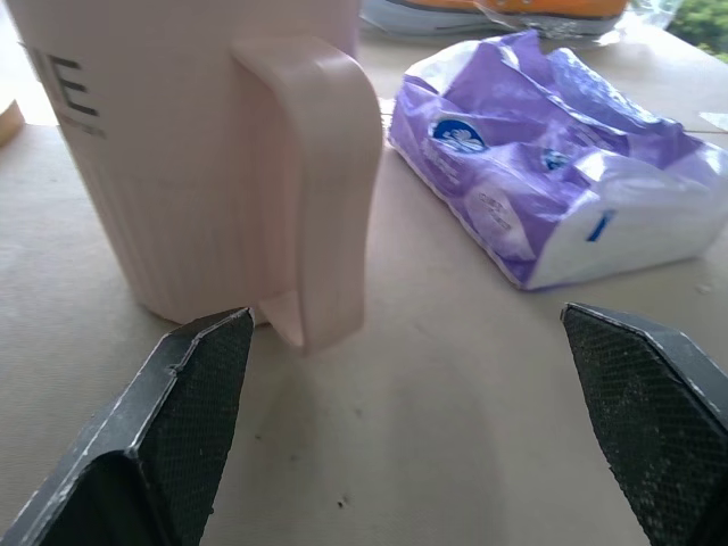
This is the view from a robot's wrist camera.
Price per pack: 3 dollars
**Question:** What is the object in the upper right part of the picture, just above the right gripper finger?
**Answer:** It is a crumpled purple and white plastic packet that looks like a pack of tissues.

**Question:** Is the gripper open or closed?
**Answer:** The gripper is open, with a wide gap between its two fingers.

**Question:** Camera-wise, pixel (451, 507) or pixel (320, 99), which is closer? Answer in a sentence.
**Answer:** Between pixel (451, 507) and pixel (320, 99), the lens is nearest to pixel (320, 99).

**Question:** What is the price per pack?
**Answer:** The price is 3 dollars per pack.

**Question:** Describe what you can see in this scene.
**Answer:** Two black gripper fingers reach in over a pale, flat surface with a few dark specks on it. A light pink pitcher or mug with a handle stands on the left, and a crumpled purple and white plastic packet lies on the right. Behind them is part of something orange and grey, with some greenery in the top right corner.

